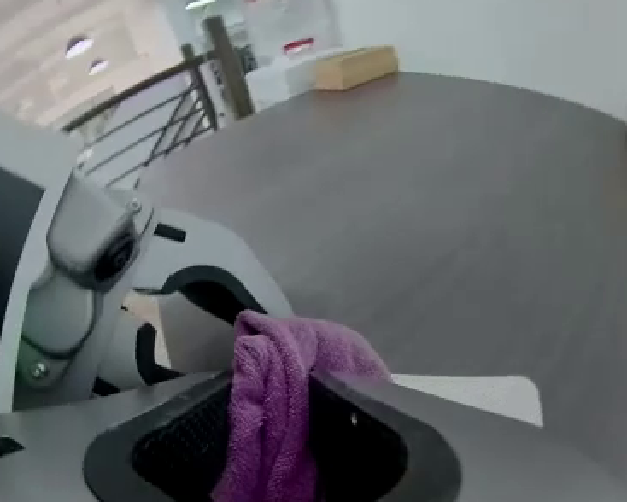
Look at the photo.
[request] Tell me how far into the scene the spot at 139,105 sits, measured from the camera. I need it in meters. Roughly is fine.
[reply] Maybe 1.65 meters.
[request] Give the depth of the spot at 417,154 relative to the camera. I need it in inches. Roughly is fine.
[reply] Looks like 12 inches.
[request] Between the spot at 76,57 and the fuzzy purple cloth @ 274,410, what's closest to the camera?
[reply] It's the fuzzy purple cloth @ 274,410.
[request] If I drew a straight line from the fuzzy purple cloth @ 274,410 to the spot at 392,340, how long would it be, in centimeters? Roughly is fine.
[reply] roughly 10 centimeters
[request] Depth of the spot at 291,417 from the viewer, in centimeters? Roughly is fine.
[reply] Estimated at 9 centimeters.
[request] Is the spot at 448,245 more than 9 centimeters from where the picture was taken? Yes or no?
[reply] yes
